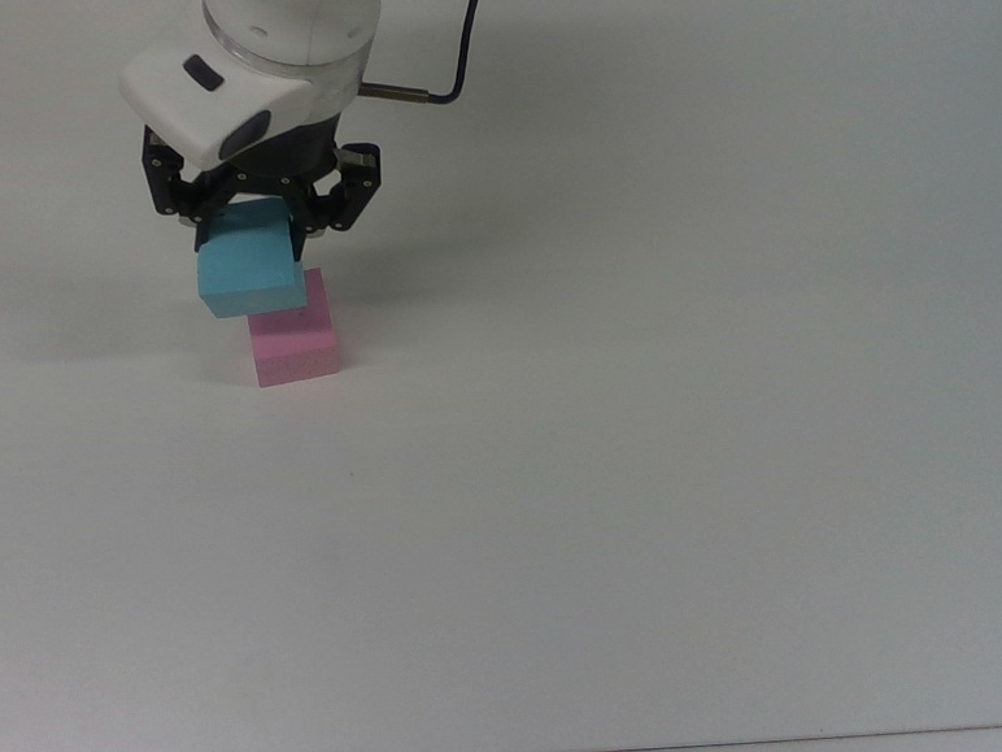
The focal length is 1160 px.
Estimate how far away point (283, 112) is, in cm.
56.1
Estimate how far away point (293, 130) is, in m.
0.598
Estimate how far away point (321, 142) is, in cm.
62.2
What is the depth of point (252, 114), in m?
0.546
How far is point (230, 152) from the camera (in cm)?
55.8
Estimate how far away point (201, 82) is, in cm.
54.8
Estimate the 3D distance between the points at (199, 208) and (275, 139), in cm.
11.5
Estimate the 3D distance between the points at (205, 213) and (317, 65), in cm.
18.5
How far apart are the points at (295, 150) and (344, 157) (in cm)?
6.7
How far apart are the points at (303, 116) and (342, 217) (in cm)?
14.6
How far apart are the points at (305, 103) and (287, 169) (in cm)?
6.9
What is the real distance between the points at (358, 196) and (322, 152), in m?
0.062
